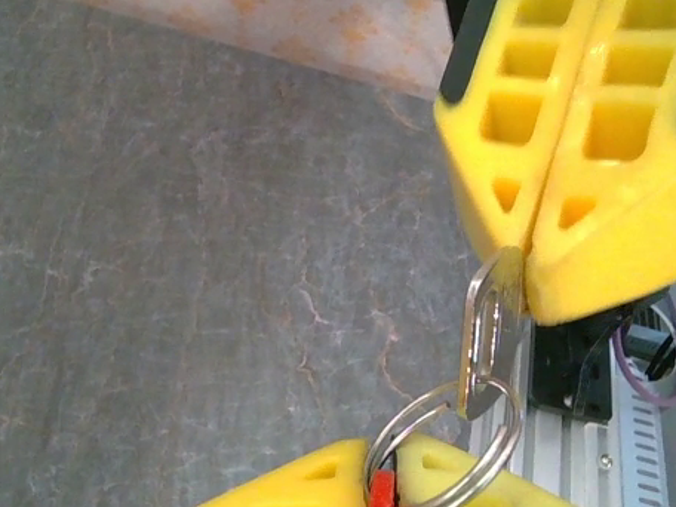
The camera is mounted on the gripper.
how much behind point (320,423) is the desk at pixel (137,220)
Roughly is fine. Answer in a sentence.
The desk at pixel (137,220) is more remote from the camera than point (320,423) by 9 cm.
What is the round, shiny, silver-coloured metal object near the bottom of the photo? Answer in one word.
Ring
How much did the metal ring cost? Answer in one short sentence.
I can't tell the ring's price from the photo.
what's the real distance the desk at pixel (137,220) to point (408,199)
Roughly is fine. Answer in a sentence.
A string stretched from the desk at pixel (137,220) to point (408,199) would measure 26 cm.
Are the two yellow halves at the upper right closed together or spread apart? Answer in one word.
Closed
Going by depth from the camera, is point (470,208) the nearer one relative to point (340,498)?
no
